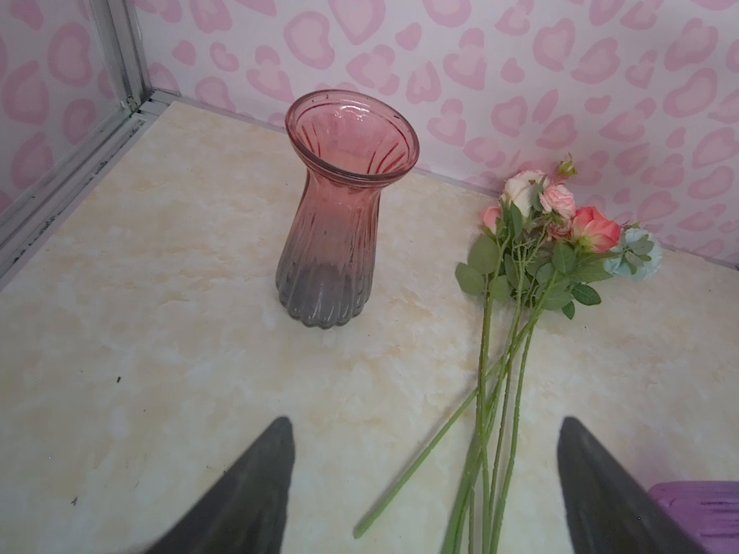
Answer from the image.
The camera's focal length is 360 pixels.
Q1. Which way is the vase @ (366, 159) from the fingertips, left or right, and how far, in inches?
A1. left: 1.7 inches

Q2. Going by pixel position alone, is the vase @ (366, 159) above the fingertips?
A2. yes

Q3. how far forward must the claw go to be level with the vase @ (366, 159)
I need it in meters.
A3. 0.241 meters

